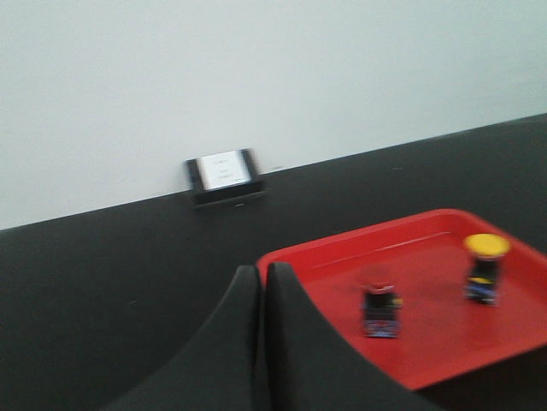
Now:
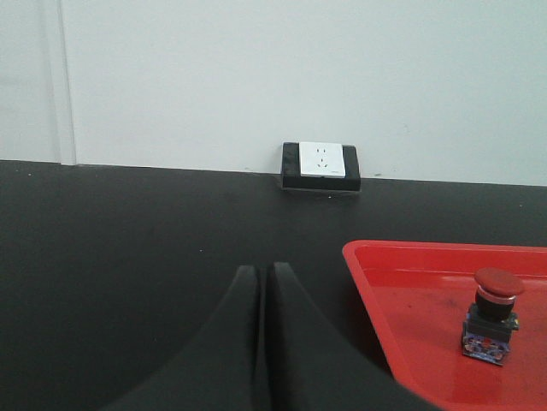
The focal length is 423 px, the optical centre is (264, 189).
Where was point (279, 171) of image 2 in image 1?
[187, 189]
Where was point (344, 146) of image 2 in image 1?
[243, 151]
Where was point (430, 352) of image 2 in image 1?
hidden
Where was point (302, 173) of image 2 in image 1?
[210, 188]
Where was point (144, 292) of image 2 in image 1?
[89, 366]
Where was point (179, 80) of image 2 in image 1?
[63, 127]
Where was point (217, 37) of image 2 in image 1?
[90, 78]
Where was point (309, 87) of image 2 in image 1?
[195, 105]
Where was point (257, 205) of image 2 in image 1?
[175, 233]
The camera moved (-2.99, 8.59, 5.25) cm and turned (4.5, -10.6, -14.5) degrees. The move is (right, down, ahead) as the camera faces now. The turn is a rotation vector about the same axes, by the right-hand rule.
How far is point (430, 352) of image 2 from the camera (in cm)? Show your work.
Same point in image 1: hidden, so can't triangulate
Estimated depth: about 38.9 cm
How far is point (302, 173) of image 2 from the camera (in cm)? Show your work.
Same point in image 1: (210, 188)
Lens distortion: small
With the camera's turn undone = (210, 188) rotated by (-4.5, 10.6, 14.5) degrees = (286, 217)
Parallax in y = 217 - 173 = 44 px
Pixels from centre = 217 - 189 = 28 px
Depth = (focal length * move down - pixels from centre * move ahead) / parallax = (423 * 8.59 - 28 * 5.25) / 44 = (3633.57 - 147) / 44 = 3486.57 / 44 = 79.2 cm
